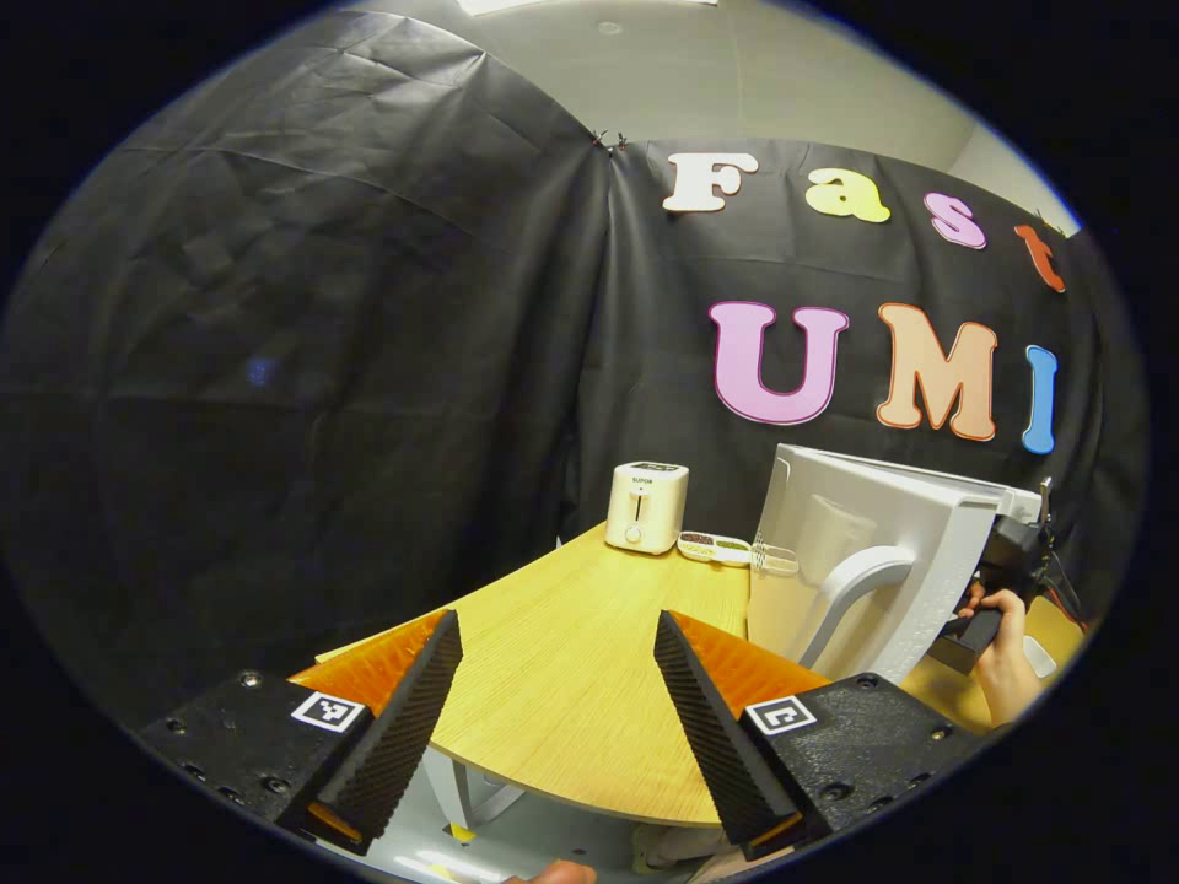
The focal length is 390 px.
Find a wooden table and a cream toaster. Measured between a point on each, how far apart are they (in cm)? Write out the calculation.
Wooden table: pixel (560, 713), depth ≈ 23.8 cm
Cream toaster: pixel (646, 507), depth ≈ 64.0 cm
Gap in the image plane ≈ 18.8 cm
Depth gap = 64.0 − 23.8 = 40.2 cm
Total distance = √(gap in the image plane² + depth gap²) = √(18.8² + 40.2²) = 44.4 cm
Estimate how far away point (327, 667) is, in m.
0.084
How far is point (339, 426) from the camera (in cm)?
45.5
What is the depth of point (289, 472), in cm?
40.0
